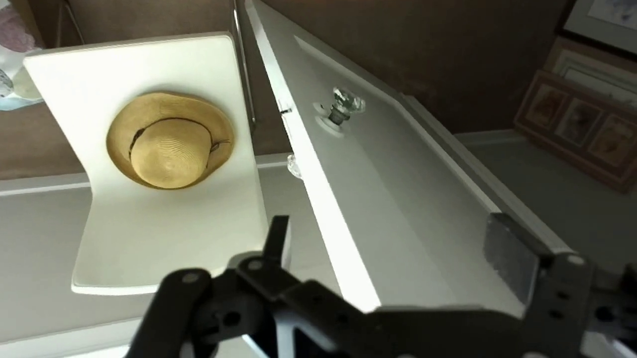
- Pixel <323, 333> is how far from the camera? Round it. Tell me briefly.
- Roughly 8 centimetres from the viewpoint.
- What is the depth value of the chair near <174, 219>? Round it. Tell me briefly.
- The camera is 94 centimetres from the chair near <174, 219>.
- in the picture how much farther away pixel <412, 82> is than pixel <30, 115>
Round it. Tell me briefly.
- 30 centimetres farther.
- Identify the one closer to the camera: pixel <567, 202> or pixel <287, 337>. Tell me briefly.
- It looks like pixel <287, 337> is nearer.
